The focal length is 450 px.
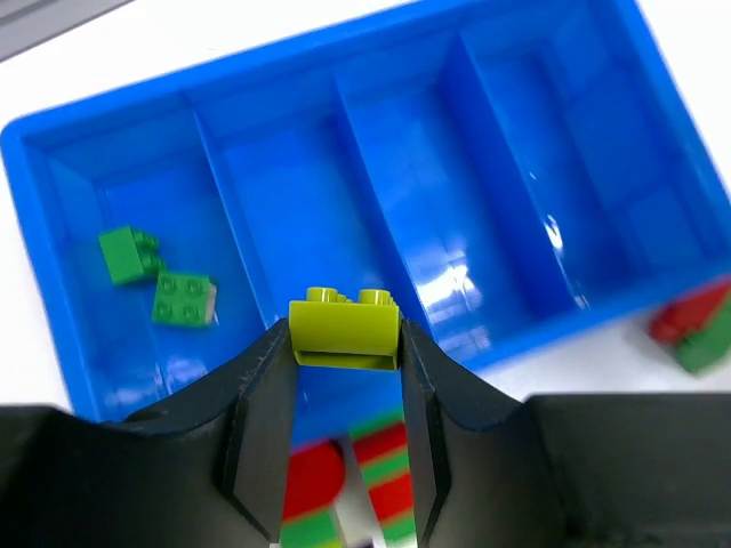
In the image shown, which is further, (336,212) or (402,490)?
(336,212)

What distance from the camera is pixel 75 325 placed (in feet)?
0.691

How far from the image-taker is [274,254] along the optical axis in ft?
0.974

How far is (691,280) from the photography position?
0.753 ft

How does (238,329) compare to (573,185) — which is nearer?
(238,329)

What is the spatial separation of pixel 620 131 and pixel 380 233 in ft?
0.542

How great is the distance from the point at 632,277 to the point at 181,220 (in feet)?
1.013

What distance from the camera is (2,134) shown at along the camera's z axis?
0.217m

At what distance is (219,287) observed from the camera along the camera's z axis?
292 mm

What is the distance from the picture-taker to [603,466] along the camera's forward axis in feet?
0.099

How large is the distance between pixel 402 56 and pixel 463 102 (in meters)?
0.051

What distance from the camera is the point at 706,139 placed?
1.091 ft

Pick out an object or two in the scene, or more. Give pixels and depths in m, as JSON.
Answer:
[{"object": "yellow-green brick", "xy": [343, 328], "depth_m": 0.127}]

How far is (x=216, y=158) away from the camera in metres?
0.269

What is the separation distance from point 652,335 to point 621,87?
16.4 cm

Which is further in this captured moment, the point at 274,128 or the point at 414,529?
the point at 274,128

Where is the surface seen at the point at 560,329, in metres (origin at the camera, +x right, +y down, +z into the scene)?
(0.095, 0.027, 0.221)

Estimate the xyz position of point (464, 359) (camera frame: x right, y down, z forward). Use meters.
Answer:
(0.046, 0.042, 0.220)
